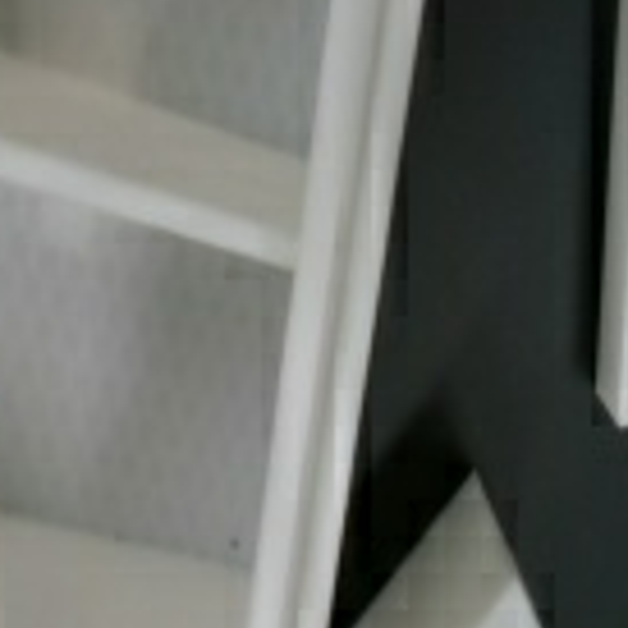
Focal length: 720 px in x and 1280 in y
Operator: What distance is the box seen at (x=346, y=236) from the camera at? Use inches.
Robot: 5.0 inches
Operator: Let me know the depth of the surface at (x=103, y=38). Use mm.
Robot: 164 millimeters
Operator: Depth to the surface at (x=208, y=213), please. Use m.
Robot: 0.133 meters
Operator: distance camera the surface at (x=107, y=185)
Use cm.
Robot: 12.9 centimeters
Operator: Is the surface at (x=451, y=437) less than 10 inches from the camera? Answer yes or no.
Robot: yes
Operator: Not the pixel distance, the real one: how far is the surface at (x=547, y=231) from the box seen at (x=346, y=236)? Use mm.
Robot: 84 millimeters
